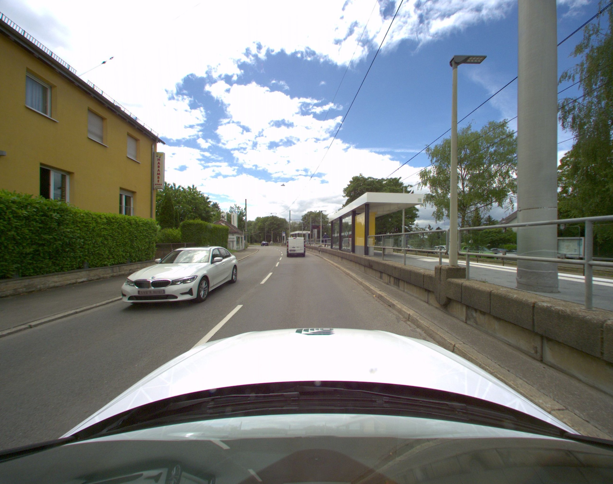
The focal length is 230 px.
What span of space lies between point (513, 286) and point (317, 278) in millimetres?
7038

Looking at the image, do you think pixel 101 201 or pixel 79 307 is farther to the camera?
pixel 101 201

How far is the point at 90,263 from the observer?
28.2ft

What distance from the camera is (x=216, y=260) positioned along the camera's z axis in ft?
24.7

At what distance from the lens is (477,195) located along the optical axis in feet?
72.9

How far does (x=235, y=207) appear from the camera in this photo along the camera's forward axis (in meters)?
70.8

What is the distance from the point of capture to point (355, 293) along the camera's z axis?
678cm

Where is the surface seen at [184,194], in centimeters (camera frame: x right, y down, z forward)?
(-1186, -452, 2275)

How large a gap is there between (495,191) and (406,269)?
77.0 ft

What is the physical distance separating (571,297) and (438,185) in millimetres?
24811

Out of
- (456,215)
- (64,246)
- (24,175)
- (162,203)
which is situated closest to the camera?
(456,215)

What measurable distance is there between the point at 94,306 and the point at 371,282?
763 cm

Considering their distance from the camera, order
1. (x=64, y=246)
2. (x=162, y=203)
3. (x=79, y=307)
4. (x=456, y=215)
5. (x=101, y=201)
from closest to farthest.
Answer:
(x=456, y=215), (x=79, y=307), (x=64, y=246), (x=101, y=201), (x=162, y=203)

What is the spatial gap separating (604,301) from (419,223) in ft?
103

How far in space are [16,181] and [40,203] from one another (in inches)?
129

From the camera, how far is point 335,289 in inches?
291

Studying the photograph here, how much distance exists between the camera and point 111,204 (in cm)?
1260

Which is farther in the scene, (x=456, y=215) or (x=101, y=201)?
(x=101, y=201)

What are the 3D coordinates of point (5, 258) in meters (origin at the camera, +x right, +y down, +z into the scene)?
(-7.71, 0.42, 6.10)

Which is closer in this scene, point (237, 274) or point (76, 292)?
point (76, 292)

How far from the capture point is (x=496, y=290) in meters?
3.08

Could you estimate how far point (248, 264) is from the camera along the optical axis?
1644 cm

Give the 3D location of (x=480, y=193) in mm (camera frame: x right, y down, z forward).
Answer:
(16774, -4623, 21908)
